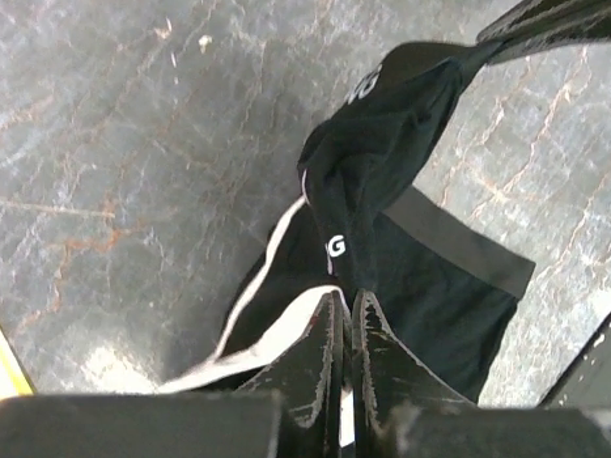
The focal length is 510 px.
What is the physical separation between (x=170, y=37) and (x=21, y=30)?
81mm

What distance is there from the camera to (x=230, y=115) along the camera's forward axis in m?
0.333

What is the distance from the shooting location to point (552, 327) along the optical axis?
37.7 centimetres

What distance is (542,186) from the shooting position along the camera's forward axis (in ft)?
1.250

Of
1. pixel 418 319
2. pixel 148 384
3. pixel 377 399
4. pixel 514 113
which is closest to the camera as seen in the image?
pixel 377 399

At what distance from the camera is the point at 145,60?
1.063 feet

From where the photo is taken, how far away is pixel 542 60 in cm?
38.6

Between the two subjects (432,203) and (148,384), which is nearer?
(148,384)

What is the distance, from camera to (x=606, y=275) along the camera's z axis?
390 mm

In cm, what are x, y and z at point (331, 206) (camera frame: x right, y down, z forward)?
(0.9, -0.7, 16.3)

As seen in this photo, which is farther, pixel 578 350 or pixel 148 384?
pixel 578 350

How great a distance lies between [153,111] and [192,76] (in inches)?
1.30

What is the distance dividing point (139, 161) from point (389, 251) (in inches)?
6.68

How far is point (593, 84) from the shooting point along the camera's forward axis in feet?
1.300

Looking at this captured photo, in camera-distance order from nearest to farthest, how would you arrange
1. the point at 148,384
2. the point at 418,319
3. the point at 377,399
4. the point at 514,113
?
the point at 377,399 → the point at 148,384 → the point at 418,319 → the point at 514,113

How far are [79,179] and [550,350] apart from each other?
348 mm

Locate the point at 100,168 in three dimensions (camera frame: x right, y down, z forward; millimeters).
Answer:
(-121, -36, 315)

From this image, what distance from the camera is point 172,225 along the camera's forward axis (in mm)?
322

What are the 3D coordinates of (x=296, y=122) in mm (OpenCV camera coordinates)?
(-6, -70, 342)

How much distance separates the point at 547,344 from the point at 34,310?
349 mm

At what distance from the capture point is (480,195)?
14.52 inches

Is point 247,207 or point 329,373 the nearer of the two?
point 329,373

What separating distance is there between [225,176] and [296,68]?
0.283 feet
